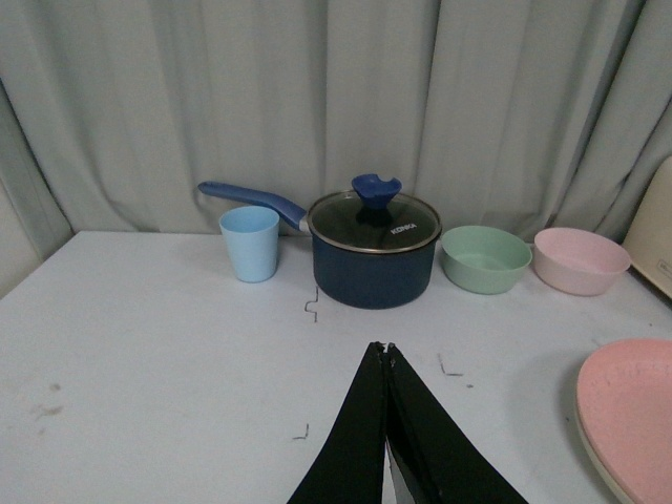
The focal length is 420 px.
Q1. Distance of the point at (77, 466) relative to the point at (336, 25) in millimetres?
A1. 505

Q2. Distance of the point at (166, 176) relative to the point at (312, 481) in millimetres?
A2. 605

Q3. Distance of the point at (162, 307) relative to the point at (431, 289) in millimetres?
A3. 351

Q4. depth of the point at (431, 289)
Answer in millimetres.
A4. 569

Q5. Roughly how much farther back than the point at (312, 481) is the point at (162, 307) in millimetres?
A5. 466

